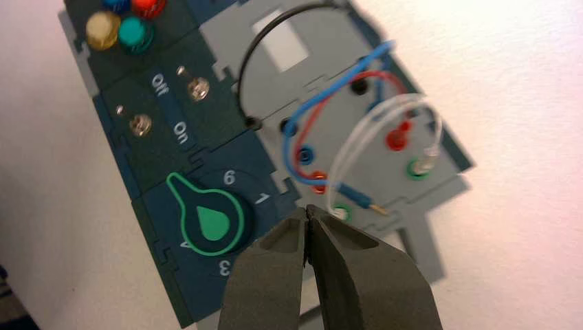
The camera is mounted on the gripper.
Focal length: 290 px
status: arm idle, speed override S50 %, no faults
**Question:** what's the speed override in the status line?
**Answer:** S50 %

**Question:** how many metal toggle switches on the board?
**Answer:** Two

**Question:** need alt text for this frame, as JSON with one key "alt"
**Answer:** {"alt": "Gripper above a grey and dark panel with cables, switches and a dial"}

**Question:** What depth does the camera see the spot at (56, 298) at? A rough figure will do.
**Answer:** 31cm

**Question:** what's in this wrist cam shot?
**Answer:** A dark gripper is over a task board on a pale surface, with coloured cables, toggle switches, a green dial and round coloured buttons.

